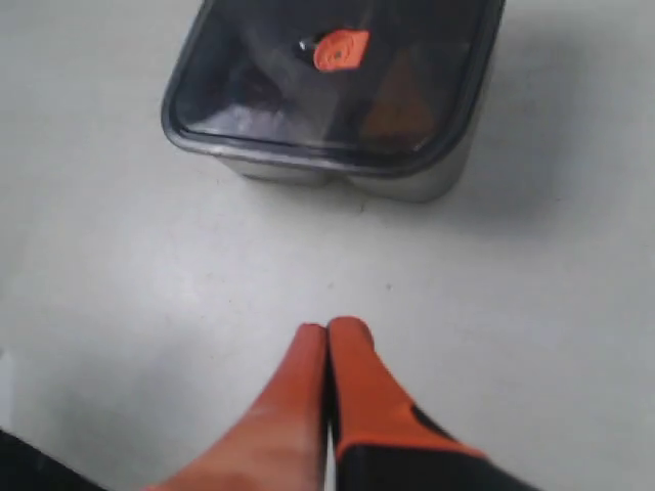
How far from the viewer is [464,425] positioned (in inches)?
10.66

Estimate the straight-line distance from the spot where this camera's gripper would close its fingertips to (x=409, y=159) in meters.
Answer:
0.172

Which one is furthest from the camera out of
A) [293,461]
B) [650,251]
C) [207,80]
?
[207,80]

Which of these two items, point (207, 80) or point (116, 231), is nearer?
point (207, 80)

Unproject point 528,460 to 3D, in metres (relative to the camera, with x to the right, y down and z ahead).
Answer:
(0.100, 0.117, 0.252)

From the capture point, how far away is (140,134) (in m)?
0.487

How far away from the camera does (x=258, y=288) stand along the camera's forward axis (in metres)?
0.362

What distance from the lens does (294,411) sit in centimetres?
7.9

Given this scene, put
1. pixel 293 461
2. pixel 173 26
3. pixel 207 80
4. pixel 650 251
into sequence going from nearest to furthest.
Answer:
pixel 293 461 < pixel 650 251 < pixel 207 80 < pixel 173 26

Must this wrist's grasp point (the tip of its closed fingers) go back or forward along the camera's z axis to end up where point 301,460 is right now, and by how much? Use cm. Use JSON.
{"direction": "back", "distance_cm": 5.4}

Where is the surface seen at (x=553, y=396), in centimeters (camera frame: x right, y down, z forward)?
(11.6, 8.8, 25.9)

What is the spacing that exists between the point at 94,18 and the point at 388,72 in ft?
1.539

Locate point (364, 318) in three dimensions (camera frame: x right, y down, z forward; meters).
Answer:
(0.024, 0.060, 0.319)

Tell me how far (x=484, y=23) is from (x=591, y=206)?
11.9cm

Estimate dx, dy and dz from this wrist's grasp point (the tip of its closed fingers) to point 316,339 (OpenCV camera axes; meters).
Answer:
(-0.004, -0.010, -0.015)

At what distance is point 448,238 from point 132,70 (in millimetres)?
394

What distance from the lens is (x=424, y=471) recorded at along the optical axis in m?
0.062

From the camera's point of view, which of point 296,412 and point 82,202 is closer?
point 296,412

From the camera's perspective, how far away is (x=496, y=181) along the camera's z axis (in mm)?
319

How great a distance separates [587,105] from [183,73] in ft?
0.907

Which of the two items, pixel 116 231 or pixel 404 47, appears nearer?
pixel 404 47

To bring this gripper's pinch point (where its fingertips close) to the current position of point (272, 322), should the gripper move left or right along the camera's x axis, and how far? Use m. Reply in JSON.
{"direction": "left", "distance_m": 0.038}

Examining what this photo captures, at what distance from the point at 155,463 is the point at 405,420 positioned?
32.0cm

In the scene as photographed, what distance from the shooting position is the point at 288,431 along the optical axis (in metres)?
0.074

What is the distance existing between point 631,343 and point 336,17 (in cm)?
25.3

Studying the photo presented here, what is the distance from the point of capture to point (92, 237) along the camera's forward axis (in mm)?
456

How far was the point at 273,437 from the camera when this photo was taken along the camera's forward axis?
0.072 m
